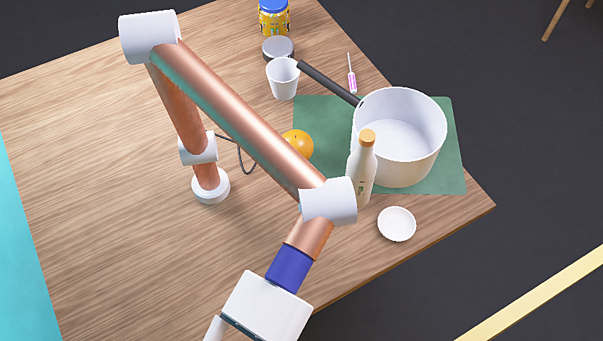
[request] Say the depth of the pot at x=395, y=128. [millimeters] A rough figure will do.
[reply] 1164
[request] Check: the screwdriver at x=351, y=79 nearer than 500 millimetres to camera? Answer yes or no.
[reply] no
[request] What is the depth separation between the bowl at x=397, y=223 and the spot at x=50, y=114, the farther of the two, in millimeters? A rough figure will do.
[reply] 165
